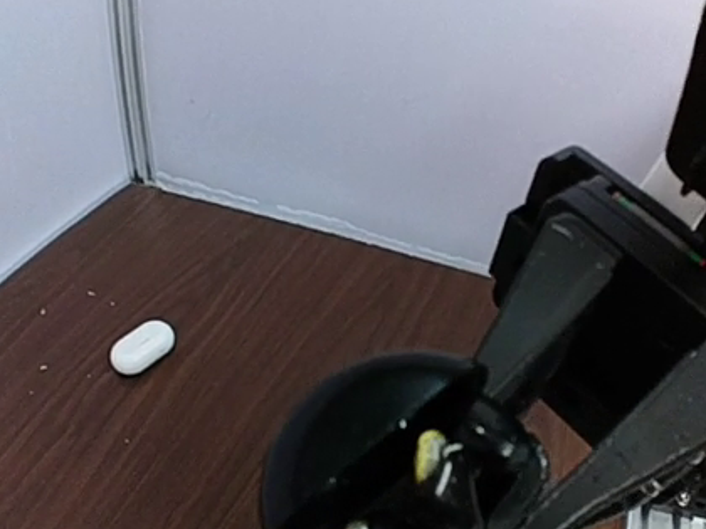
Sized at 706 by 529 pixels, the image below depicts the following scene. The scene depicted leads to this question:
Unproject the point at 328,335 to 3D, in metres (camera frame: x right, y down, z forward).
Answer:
(-0.024, 0.068, 0.547)

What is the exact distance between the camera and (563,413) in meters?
0.158

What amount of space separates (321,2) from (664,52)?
37.3 cm

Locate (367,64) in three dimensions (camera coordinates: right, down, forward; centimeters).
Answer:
(1.3, -22.8, 62.1)

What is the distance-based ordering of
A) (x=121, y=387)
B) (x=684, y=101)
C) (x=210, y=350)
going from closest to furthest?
(x=684, y=101) < (x=121, y=387) < (x=210, y=350)

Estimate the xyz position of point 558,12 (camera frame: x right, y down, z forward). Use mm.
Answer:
(199, -257, 505)

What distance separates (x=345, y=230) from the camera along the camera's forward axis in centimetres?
72.9

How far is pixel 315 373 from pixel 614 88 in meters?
0.412

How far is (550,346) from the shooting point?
0.112m

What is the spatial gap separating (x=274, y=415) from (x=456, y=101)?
38.1 centimetres

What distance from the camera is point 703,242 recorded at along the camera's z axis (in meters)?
0.121

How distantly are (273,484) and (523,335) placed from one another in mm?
59

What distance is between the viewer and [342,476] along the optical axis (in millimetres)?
81

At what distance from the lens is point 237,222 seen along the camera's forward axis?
0.704 metres

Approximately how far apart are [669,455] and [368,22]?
58.8 centimetres

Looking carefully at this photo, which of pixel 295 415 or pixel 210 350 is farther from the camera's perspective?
pixel 210 350

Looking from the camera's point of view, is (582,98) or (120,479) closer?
(120,479)

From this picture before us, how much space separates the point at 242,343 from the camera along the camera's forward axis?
1.749ft

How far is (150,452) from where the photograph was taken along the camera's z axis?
1.399ft

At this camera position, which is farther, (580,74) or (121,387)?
(580,74)

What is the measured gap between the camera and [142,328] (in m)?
0.513

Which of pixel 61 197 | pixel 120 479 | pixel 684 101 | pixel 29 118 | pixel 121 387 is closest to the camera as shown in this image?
pixel 684 101
